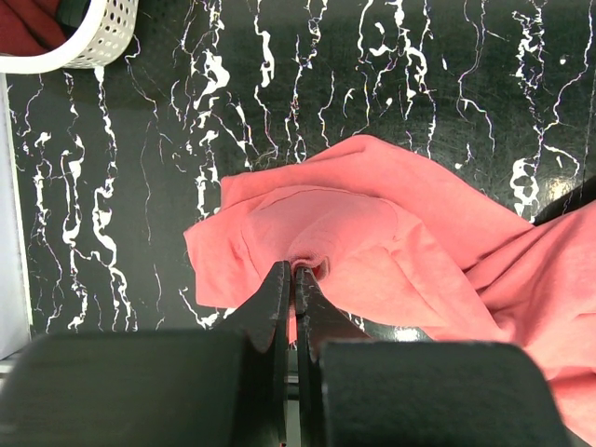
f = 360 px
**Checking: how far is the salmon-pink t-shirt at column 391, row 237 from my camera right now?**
31 cm.

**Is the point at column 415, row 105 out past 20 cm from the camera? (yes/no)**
Yes.

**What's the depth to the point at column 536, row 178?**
34 cm.

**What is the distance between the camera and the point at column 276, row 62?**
35 cm.

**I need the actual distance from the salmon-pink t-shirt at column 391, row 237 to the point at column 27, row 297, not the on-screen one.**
42 cm.

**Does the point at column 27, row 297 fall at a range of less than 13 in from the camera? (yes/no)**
No.

